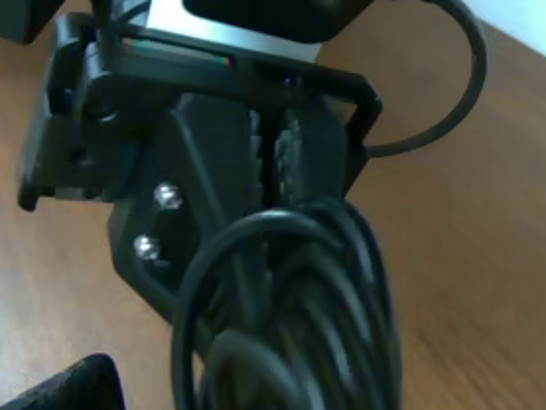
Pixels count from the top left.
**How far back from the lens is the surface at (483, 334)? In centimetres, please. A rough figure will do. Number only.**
50

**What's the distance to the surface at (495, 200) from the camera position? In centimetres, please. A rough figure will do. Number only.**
61

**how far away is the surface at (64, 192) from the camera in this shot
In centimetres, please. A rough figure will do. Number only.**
20

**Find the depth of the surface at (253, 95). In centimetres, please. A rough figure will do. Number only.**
18

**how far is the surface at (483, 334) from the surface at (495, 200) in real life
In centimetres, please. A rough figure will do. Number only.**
16

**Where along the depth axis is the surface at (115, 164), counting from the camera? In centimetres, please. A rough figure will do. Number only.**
19

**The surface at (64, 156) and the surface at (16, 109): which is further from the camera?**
surface at (16, 109)

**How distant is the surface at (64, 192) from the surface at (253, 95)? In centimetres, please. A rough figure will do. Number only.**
7

